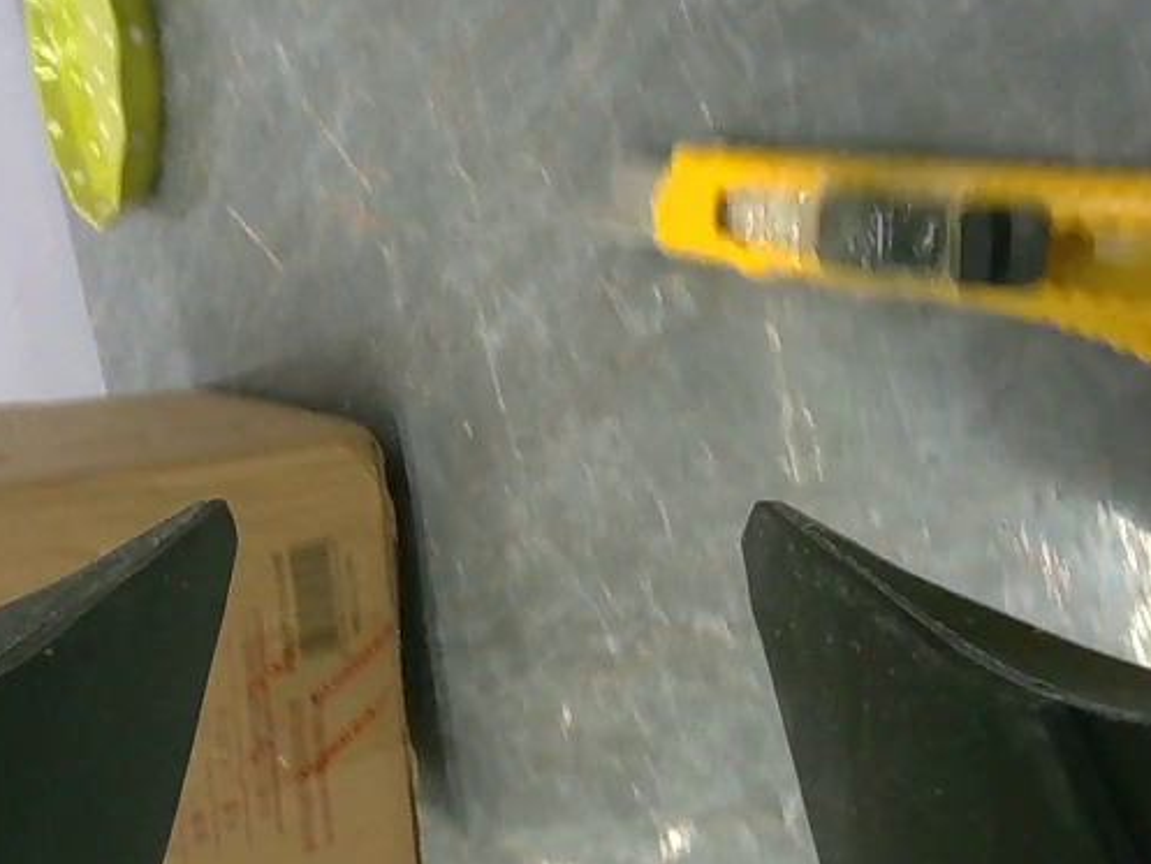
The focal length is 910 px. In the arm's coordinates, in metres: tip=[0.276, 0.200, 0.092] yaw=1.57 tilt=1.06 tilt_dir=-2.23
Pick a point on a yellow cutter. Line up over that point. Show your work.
Yellow cutter: at (1124, 260)
Going straight down, the gripper lands at: (793, 422)
Error right in the picture ~ 0.059 m
Error up in the picture ~ 0.043 m
Picture right, in the arm's axes = (cos(yaw), sin(yaw)) = (cos(1.57), sin(1.57)) = (0.001, 1.000)
Picture up, in the arm's axes = (-sin(yaw), cos(yaw)) = (-1.000, 0.001)
Move = error right * picture right + error up * picture up = 0.059 * (0.001, 1.000) + 0.043 * (-1.000, 0.001) = (-0.043, 0.059) m
Target = tip + move = (0.276, 0.200) + (-0.043, 0.059) = (0.233, 0.259) m
Distance to move = sqrt((-0.043)**2 + 0.059**2) = 0.073 m
Already lined up (within 0.02 m)? 0.073 >= 0.02, so no
